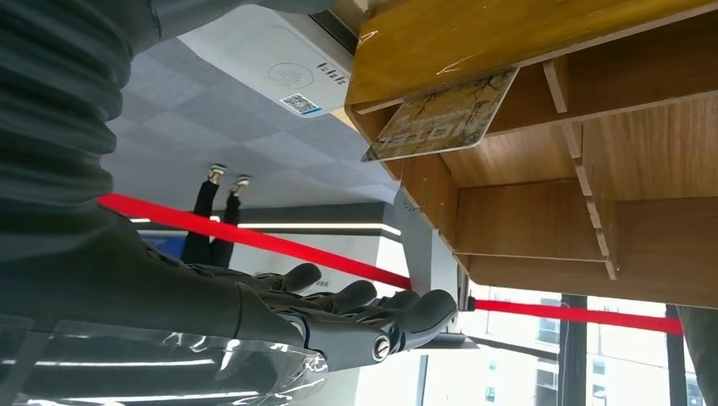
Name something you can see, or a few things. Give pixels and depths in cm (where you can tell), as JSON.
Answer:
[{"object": "wooden tray", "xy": [542, 212], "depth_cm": 23.9}, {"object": "patterned room key", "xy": [443, 118]}]

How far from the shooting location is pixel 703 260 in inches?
7.70

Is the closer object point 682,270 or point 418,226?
point 682,270

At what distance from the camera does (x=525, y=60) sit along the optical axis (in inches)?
5.37

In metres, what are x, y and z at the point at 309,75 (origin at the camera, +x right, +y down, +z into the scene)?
(-0.032, -0.088, 0.243)

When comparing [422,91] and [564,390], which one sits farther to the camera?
[564,390]

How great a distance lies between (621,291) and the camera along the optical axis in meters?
0.215

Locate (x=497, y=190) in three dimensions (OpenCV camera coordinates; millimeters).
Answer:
(102, -12, 266)

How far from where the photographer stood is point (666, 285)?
20.2 cm

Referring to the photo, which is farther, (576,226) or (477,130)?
(576,226)

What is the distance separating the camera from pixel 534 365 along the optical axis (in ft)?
10.585

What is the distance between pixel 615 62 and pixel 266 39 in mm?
176

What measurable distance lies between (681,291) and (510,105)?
0.477 feet

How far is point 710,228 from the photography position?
0.198 meters

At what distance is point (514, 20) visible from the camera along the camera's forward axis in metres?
0.143

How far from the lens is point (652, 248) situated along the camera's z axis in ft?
0.696

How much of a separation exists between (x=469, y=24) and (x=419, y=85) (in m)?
0.033

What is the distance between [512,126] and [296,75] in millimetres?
148
